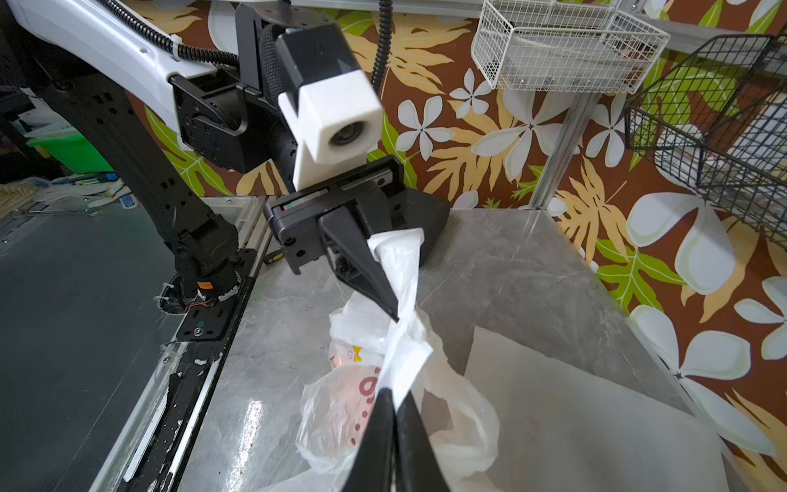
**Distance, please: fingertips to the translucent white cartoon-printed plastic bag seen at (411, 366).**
About 1.5 cm straight-line.

